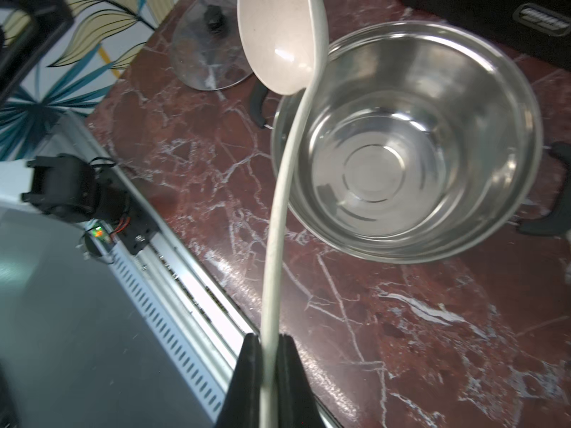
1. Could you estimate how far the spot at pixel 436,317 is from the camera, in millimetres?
326
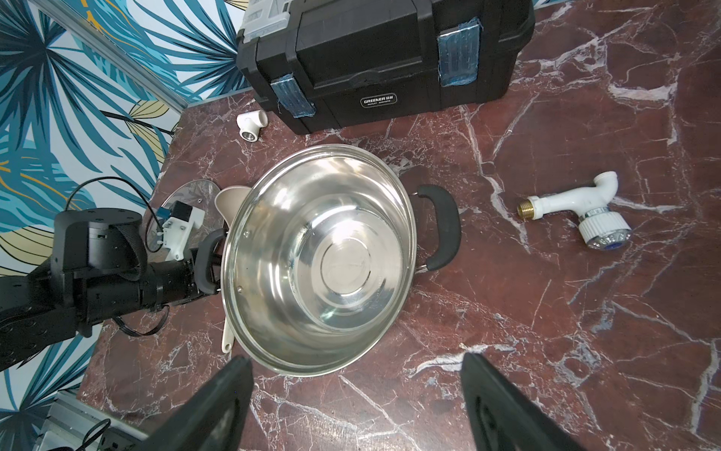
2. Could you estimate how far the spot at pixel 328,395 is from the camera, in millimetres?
351
